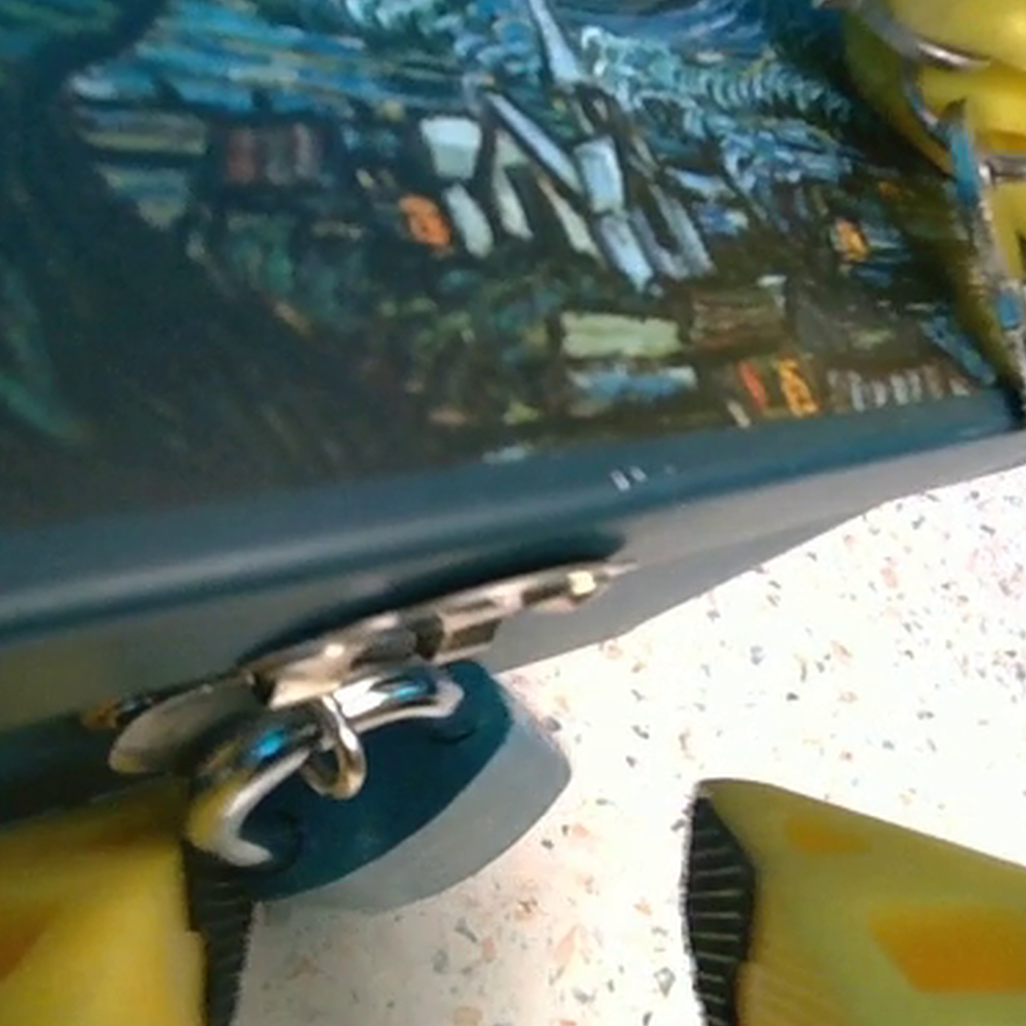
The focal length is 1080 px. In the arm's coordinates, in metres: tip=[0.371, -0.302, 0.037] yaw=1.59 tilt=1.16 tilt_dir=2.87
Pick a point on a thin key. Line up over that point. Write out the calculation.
Thin key: at (1008, 307)
Going straight down, the gripper lands at: (340, 881)
Offset right in the image ≈ 0.009 m
Offset up in the image ≈ 0.026 m
Image right, in the arm's axes = (cos(yaw), sin(yaw)) = (cos(1.59), sin(1.59)) = (-0.019, 1.000)
Image up, in the arm's axes = (-sin(yaw), cos(yaw)) = (-1.000, -0.019)
Move = offset right · image right + offset up · image up = 0.009 · (-0.019, 1.000) + 0.026 · (-1.000, -0.019) = (-0.026, 0.009) m
New position = tip + move = (0.371, -0.302) + (-0.026, 0.009) = (0.345, -0.293) m
Length of the move = √((-0.026)² + 0.009²) = 0.028 m
Lined up already (within 0.02 m)? 0.028 ≥ 0.02, so no
